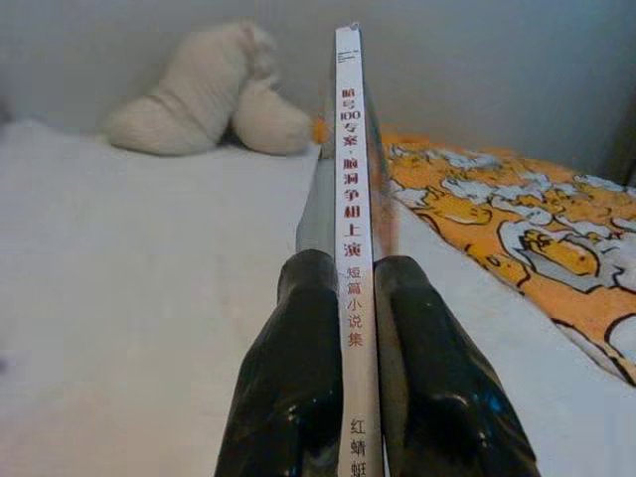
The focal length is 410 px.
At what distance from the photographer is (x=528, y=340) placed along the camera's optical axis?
1.438ft

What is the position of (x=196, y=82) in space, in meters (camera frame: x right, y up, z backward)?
(-0.273, 0.339, -0.874)

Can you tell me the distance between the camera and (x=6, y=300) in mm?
381

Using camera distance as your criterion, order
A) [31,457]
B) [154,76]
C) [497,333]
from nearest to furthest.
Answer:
1. [31,457]
2. [497,333]
3. [154,76]

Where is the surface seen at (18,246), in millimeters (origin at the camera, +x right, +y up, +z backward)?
(-353, -9, -467)

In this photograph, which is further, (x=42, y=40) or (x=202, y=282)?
(x=42, y=40)

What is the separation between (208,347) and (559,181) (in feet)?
3.38

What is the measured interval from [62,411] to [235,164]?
636 millimetres

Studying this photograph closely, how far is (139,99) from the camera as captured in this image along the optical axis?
873 mm

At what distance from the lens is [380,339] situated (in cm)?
7.9

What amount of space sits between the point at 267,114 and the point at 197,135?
164 millimetres

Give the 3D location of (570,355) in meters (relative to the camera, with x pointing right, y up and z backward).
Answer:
(0.262, -0.122, -0.425)

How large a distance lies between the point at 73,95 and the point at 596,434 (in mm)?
1126

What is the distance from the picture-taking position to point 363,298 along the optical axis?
0.303ft

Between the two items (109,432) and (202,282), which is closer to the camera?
(109,432)

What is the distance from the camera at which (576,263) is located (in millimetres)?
594

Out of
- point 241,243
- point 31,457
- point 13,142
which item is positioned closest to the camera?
point 31,457

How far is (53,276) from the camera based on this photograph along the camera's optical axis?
42.6cm

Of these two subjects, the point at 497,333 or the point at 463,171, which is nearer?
the point at 497,333

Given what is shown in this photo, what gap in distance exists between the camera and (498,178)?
39.62 inches

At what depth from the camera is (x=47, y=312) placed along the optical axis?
375 millimetres

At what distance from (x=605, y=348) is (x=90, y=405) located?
49.3cm

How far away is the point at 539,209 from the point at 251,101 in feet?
2.15
